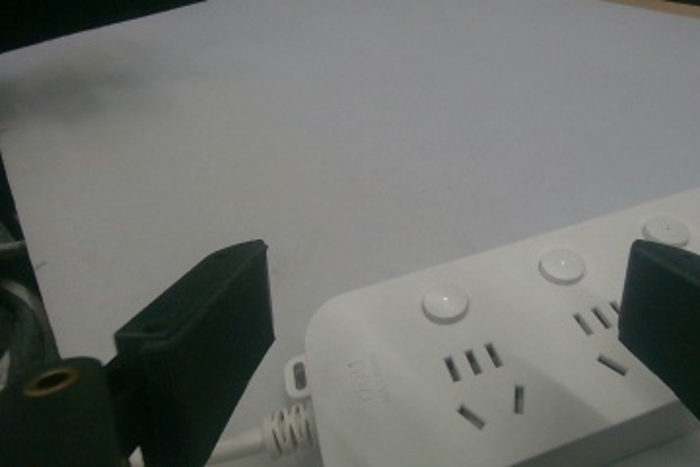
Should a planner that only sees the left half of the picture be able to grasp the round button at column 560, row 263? no
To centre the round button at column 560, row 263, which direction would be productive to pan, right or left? right
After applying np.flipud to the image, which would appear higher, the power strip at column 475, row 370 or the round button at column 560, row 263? the power strip
